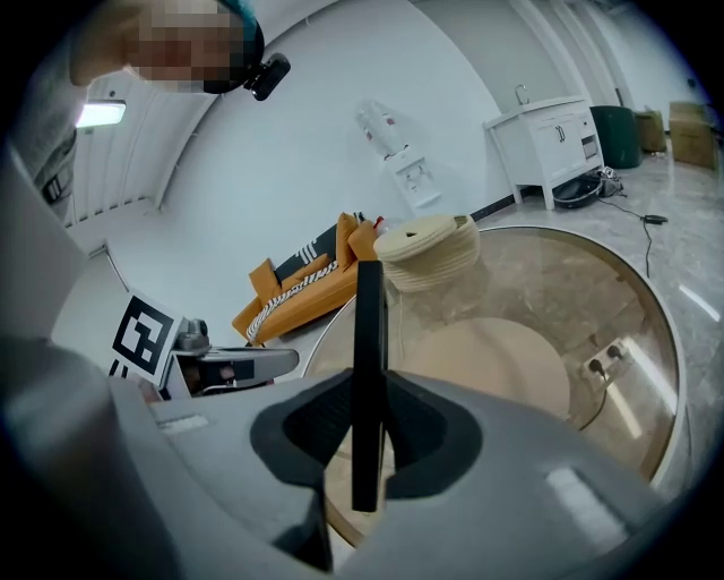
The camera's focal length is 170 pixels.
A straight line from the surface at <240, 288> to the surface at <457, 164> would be ten feet long.
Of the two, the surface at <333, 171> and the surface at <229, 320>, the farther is the surface at <229, 320>.
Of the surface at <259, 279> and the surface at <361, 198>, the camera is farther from the surface at <259, 279>.
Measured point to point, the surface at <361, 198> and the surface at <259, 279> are five feet apart.
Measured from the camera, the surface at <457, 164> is four feet away.
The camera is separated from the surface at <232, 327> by eight feet.
